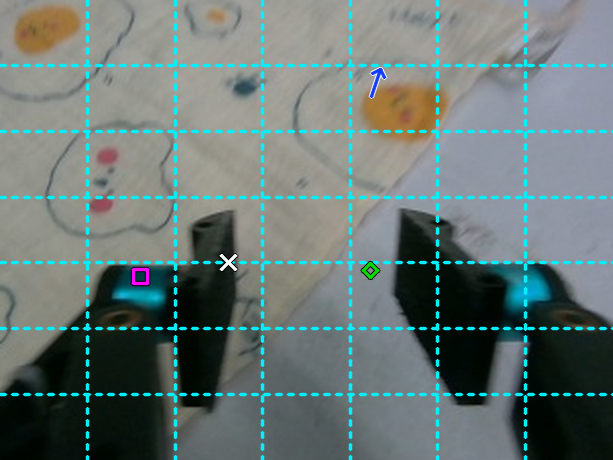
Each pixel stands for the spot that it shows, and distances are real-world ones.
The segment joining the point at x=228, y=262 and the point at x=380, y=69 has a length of 14.0 centimetres.
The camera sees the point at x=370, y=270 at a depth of 14.4 centimetres.
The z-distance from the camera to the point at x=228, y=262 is 9.5 centimetres.
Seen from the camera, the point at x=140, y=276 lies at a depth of 7.8 centimetres.
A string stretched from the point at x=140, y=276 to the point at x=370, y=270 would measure 8.4 centimetres.
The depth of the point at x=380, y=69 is 19.7 centimetres.
